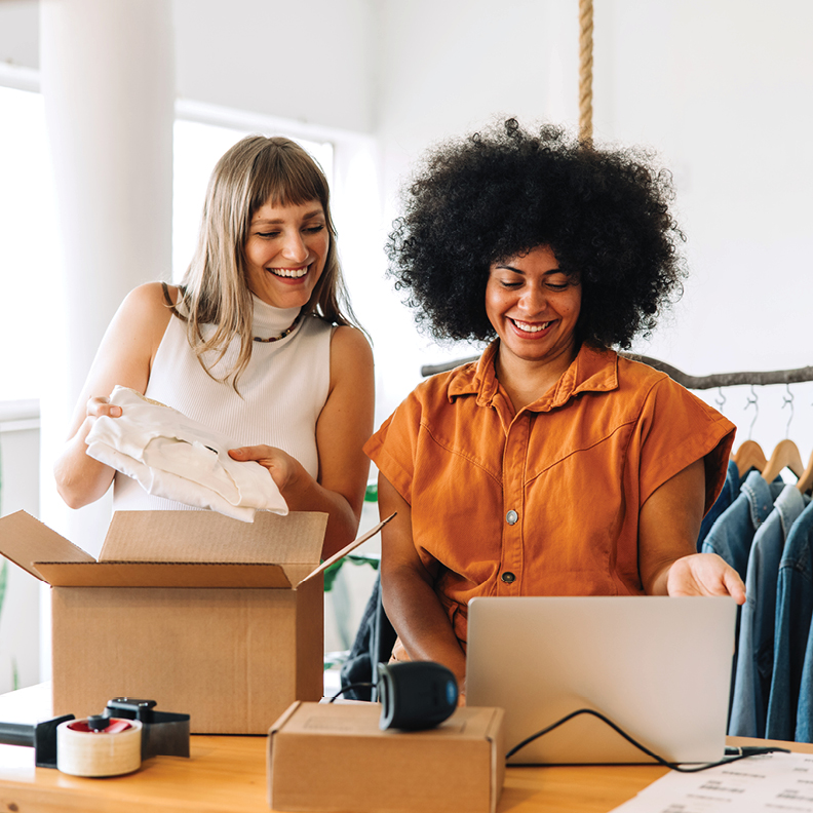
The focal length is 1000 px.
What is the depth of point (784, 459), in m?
2.27
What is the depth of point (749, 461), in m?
2.30
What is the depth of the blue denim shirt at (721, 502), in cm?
222.9
